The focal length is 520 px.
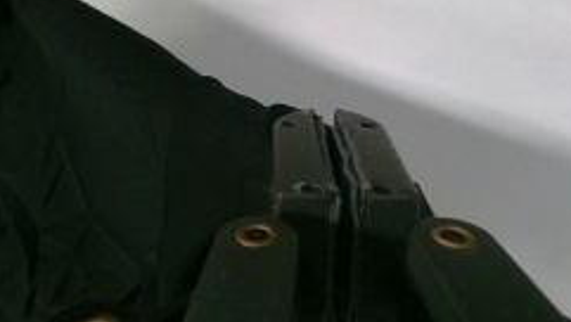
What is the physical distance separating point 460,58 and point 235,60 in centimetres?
10.6

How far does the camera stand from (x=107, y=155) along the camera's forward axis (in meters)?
0.183

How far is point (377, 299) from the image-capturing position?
83 mm

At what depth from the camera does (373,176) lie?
0.279ft

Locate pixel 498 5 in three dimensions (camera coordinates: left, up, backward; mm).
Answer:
(-79, 58, -189)

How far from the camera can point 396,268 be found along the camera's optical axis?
8.0 cm

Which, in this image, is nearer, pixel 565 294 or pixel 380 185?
pixel 380 185

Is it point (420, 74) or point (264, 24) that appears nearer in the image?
point (420, 74)

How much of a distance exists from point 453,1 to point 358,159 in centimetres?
13.7

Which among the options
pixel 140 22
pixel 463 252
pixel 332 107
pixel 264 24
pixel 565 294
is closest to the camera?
pixel 463 252

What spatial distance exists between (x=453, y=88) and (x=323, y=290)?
4.80 inches

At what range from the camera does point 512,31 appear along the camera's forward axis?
0.597ft

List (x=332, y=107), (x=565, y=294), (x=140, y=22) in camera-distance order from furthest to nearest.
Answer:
(x=140, y=22), (x=332, y=107), (x=565, y=294)

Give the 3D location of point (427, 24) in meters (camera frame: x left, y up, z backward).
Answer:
(-0.056, 0.054, -0.201)

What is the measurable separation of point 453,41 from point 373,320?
13.8cm

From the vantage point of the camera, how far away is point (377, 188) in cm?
8.3

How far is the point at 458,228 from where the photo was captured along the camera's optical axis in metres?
0.074

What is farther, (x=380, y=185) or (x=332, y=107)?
(x=332, y=107)

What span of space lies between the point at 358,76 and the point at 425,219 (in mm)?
135

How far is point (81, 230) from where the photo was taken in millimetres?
190

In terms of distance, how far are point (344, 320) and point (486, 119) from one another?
11.1 centimetres

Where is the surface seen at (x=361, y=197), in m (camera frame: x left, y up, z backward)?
(-0.012, -0.006, -0.082)

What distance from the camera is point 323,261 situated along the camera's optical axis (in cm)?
8.4
